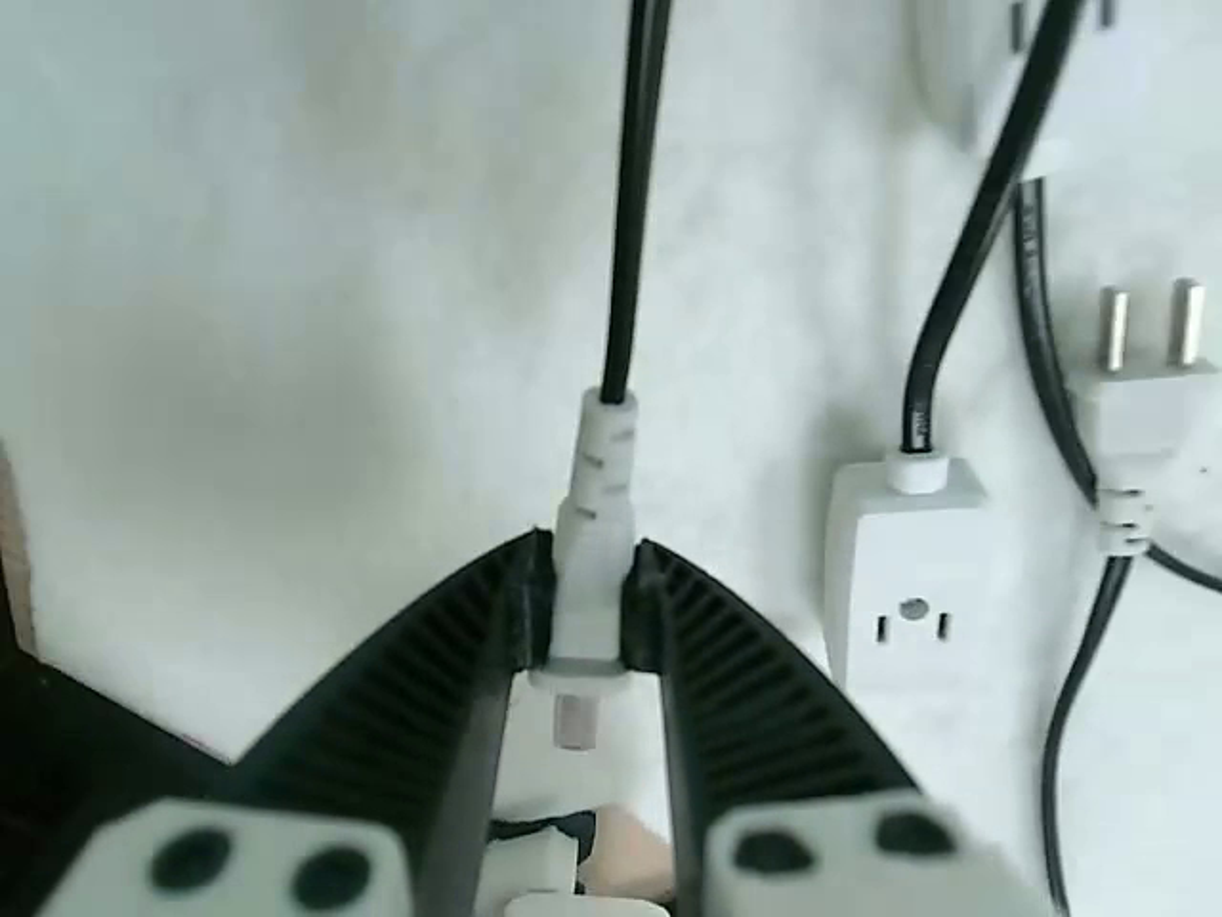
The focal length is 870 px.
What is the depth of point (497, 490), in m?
0.187
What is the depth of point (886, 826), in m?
0.077
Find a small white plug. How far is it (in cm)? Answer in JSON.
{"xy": [1138, 405], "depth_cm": 16.2}
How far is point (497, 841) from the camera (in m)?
0.227
